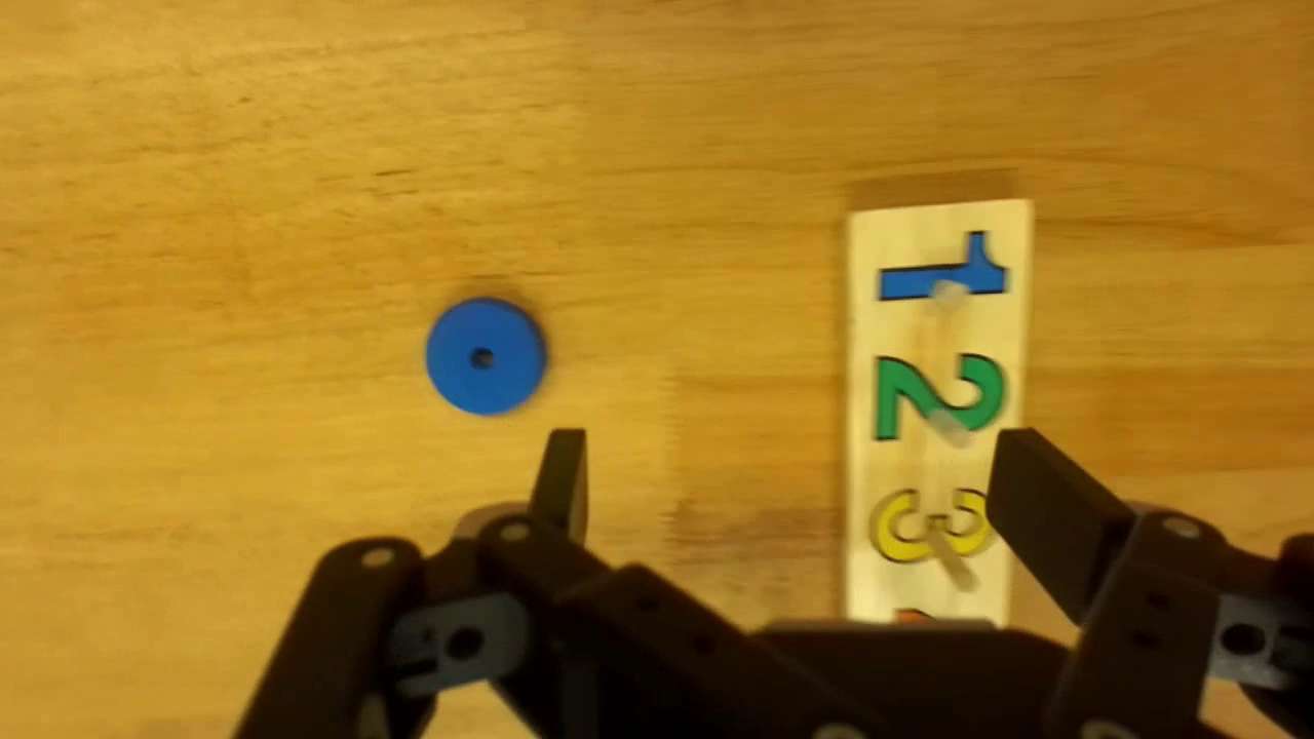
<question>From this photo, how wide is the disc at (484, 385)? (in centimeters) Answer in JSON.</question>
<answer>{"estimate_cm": 3.9}</answer>
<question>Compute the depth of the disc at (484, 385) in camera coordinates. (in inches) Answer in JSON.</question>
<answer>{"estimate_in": 9.7}</answer>
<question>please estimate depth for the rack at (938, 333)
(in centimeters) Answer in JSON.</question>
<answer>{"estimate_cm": 24.3}</answer>
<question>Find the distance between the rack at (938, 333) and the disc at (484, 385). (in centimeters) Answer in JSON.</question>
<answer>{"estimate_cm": 14.8}</answer>
